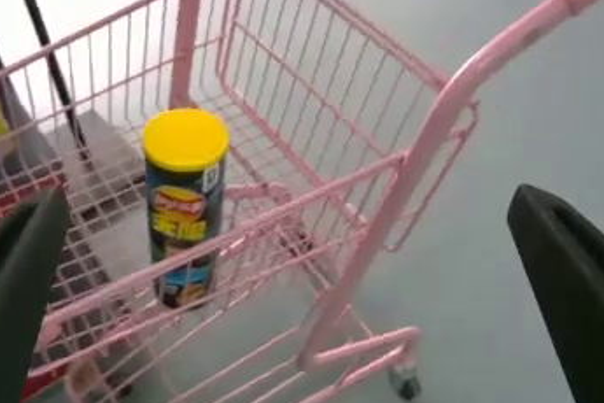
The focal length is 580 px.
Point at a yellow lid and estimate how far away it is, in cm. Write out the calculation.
Location: (186, 130)
Edge pixels: (144, 141), (228, 141)
Size in the image = 228 − 144 = 84 px
True size ≈ 6.5 cm
Depth = focal length × true size ÷ size in the image = 580 × 6.5 ÷ 84 = 44.9 cm
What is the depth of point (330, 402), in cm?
112.2
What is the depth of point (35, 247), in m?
0.11
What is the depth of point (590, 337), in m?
0.09
